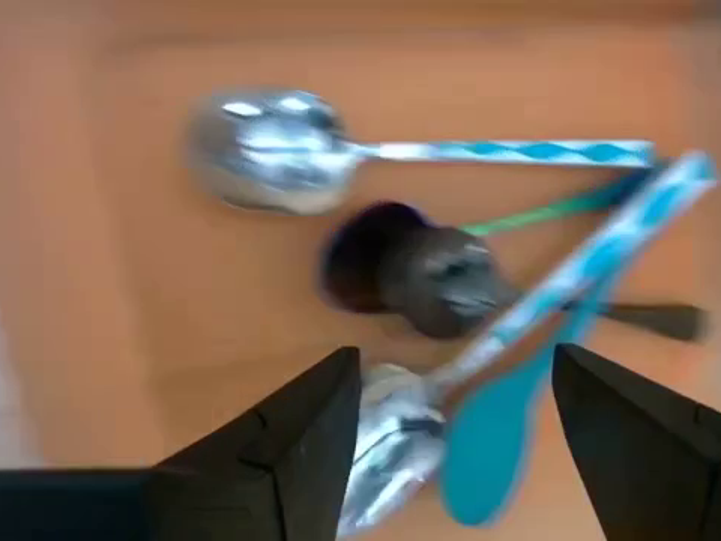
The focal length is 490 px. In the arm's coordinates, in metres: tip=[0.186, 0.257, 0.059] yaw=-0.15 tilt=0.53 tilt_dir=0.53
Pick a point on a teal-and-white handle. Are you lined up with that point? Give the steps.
Teal-and-white handle: at (564, 286)
Where the gripper would land: (364, 329)
Offset right in the picture ≈ 0.079 m
Offset up in the picture ≈ 0.013 m
Picture right, in the arm's axes = (cos(yaw), sin(yaw)) = (cos(-0.15), sin(-0.15)) = (0.989, -0.149)
Picture up, in the arm's axes = (-sin(yaw), cos(yaw)) = (0.149, 0.989)
Move = offset right × picture right + offset up × picture up = 0.079 × (0.989, -0.149) + 0.013 × (0.149, 0.989) = (0.080, 0.001) m
New position = tip + move = (0.186, 0.257) + (0.080, 0.001) = (0.266, 0.258) m
Length of the move = √(0.080² + 0.001²) = 0.080 m
Lined up (within 0.02 m)? 0.080 ≥ 0.02, so no
